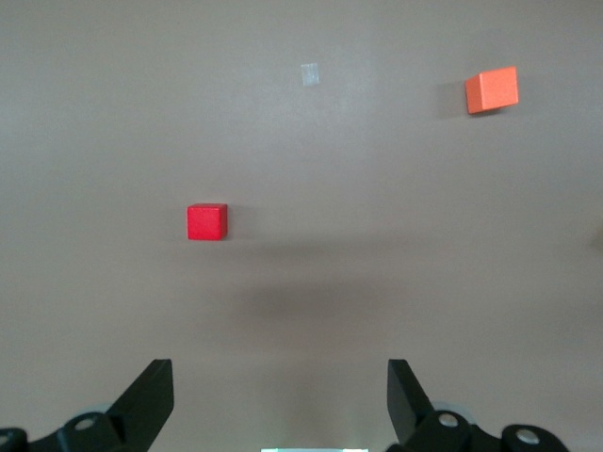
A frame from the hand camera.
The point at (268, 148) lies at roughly 55 centimetres from the camera.
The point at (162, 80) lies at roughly 54 centimetres from the camera.
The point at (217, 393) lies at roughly 63 centimetres from the camera.
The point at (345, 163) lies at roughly 55 centimetres from the camera.
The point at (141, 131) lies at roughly 55 centimetres from the camera.
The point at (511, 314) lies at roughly 59 centimetres from the camera.
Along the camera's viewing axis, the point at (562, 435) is 63 centimetres out.
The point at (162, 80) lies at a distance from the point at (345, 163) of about 30 centimetres.
